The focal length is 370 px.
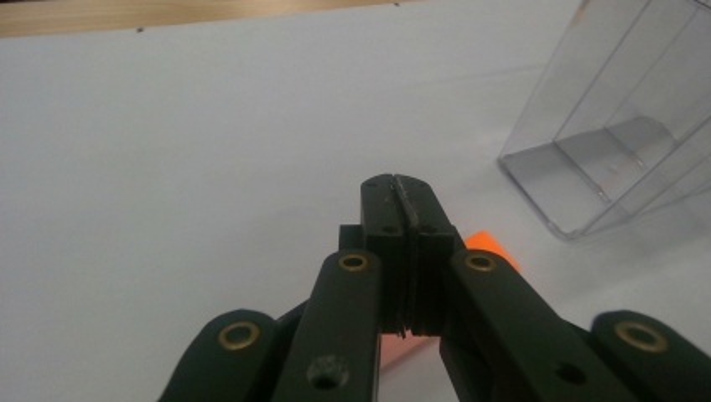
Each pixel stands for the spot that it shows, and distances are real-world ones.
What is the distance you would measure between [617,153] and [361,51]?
0.590ft

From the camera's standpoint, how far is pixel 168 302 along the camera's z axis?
0.464 ft

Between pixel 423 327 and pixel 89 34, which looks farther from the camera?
pixel 89 34

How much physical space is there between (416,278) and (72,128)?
208 millimetres

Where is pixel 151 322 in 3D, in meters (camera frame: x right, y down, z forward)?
(-0.077, 0.046, 0.136)

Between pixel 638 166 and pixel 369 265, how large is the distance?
0.697 ft

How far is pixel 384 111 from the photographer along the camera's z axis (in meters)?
0.224

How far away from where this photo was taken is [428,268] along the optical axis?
8.1cm

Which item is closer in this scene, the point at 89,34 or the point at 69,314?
the point at 69,314

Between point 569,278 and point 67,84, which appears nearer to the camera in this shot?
point 569,278

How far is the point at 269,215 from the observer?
0.559ft

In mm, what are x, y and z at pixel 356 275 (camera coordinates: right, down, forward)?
(0, 14, 69)

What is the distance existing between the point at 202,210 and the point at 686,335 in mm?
215

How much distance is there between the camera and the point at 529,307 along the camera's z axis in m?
0.060

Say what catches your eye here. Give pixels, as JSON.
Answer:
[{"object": "clear box", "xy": [622, 141]}]

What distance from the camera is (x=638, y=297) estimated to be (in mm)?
158

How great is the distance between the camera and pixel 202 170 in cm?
18.4

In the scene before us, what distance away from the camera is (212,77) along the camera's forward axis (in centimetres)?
23.2
